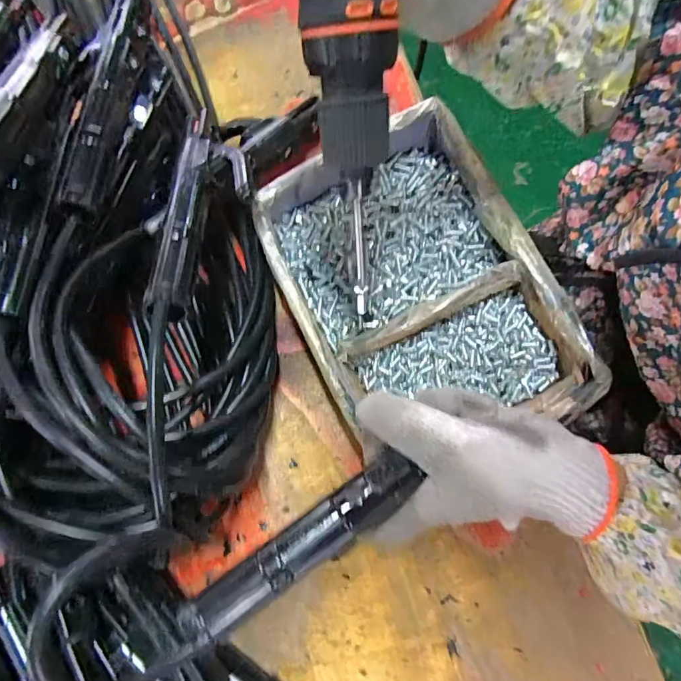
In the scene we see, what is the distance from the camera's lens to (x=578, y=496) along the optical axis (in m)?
0.240

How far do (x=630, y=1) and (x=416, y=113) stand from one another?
14.1 cm

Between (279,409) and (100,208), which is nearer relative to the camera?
(100,208)

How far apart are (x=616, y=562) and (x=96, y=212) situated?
39.4cm

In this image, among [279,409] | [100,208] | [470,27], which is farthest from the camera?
[279,409]

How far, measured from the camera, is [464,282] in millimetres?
367

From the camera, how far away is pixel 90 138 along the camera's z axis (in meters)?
0.329

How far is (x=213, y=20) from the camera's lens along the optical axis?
0.474m

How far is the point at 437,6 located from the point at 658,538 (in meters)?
0.273

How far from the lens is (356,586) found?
342mm

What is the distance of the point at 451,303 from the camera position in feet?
1.117

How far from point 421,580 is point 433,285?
0.757ft

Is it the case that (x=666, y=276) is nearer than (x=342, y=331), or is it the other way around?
(x=666, y=276)

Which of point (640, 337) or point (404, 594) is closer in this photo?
point (640, 337)

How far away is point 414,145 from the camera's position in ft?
1.316

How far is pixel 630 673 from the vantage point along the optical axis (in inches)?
12.28

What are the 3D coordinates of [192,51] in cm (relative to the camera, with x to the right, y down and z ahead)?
(-14.4, -27.5, 46.7)

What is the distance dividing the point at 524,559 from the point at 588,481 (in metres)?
0.135

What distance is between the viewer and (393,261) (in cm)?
38.3

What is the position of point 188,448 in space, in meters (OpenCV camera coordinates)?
(-0.106, 0.077, 0.309)

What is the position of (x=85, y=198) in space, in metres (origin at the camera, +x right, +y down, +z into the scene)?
(-0.175, -0.094, 0.319)

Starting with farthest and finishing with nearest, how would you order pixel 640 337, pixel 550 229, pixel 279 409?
1. pixel 550 229
2. pixel 279 409
3. pixel 640 337

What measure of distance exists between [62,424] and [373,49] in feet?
0.822
